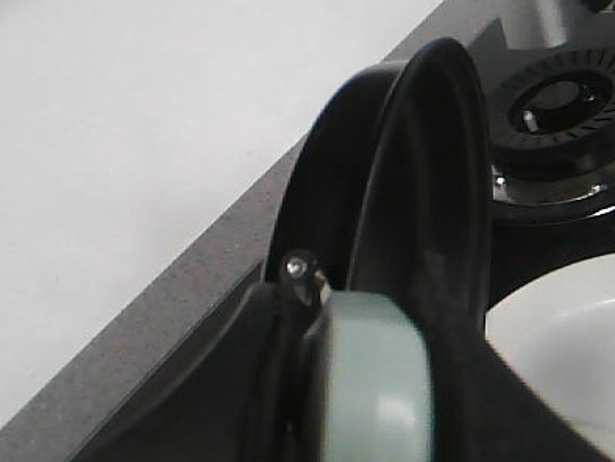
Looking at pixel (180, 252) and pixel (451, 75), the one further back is pixel (180, 252).
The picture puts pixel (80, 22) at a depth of 54.7 centimetres.
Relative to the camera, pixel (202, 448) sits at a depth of 7.4 centimetres.
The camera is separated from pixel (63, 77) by 54.6 centimetres.
